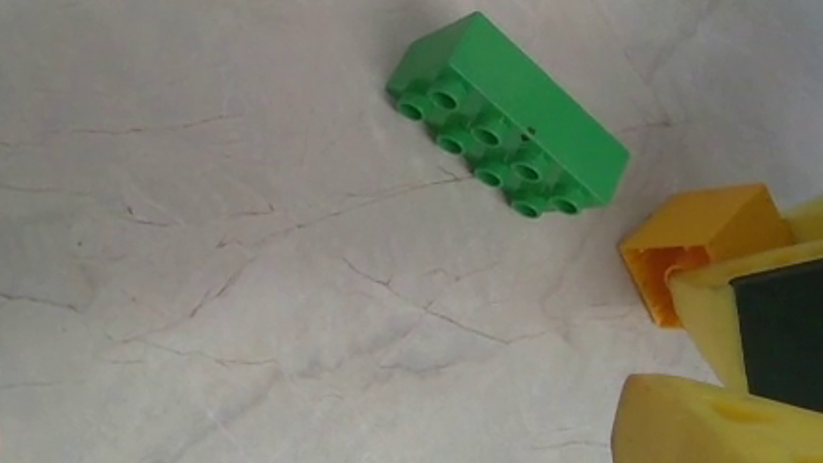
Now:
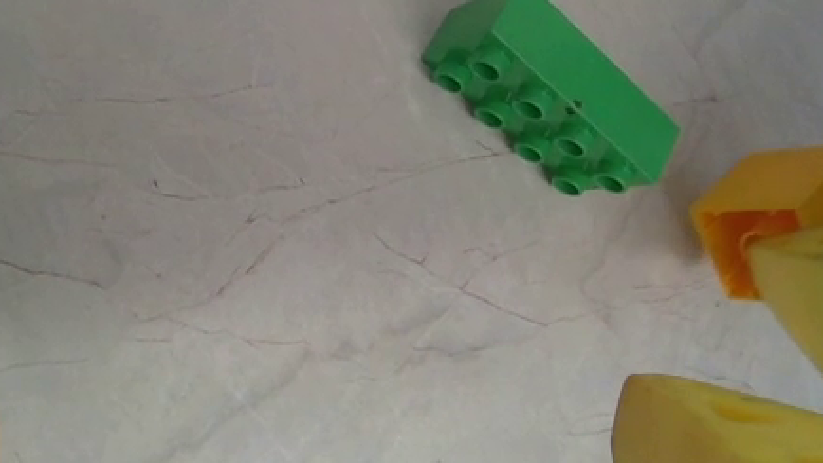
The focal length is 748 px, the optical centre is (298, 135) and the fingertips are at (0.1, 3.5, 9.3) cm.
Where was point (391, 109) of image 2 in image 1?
[357, 136]
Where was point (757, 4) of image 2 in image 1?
[706, 33]
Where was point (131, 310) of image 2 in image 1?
[106, 332]
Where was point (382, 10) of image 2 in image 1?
[347, 42]
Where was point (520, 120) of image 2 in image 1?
[478, 146]
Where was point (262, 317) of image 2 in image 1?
[233, 338]
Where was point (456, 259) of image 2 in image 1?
[420, 280]
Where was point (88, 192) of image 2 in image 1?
[64, 220]
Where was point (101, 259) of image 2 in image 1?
[77, 283]
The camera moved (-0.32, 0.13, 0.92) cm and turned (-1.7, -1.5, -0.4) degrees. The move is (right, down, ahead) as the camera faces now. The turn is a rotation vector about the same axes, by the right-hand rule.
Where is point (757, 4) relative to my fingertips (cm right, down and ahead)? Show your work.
Same point in image 1: (706, 33)
Lens distortion: small
With the camera's turn undone = (706, 33) rotated by (1.7, 1.5, 0.4) degrees = (734, 12)
Shift in x = 734 - 757 = -23 px
Pixels from centre = 734 - 298 = 436 px
Depth = (focal length · move right - pixels from centre · move ahead) / shift = (748 · (-0.32) - 436 · 0.92) / (-23) = (-239.36 - 401.12) / (-23) = -640.48 / (-23) = 27.8 cm
Right of the camera ≈ 17.3 cm
Down from the camera ≈ -4.9 cm
From the fingertips = (right, down, depth) - fingertips = (17.3, -4.9, 27.8) - (0.1, 3.5, 9.3) = (17.2, -8.4, 18.5) cm
Is that point where the fingertips would close? no
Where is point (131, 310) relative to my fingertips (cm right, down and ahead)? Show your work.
Same point in image 1: (106, 332)
Lens distortion: small
With the camera's turn undone = (106, 332) rotated by (1.7, 1.5, 0.4) degrees = (127, 306)
Shift in x = 127 - 131 = -4 px, too small to triangulate
Depth ≈ 16.8 cm
Right of the camera = (x - centre x) · depth / focal length = (131 - 298) · 16.8 / 748 = -3.8 cm
Down from the camera = (y - centre y) · depth / focal length = (310 - 135) · 16.8 / 748 = 3.9 cm
From the fingertips = (right, down, depth) - fingertips = (-3.8, 3.9, 16.8) - (0.1, 3.5, 9.3) = (-3.9, 0.4, 7.5) cm
Is that point where the fingertips would close? no
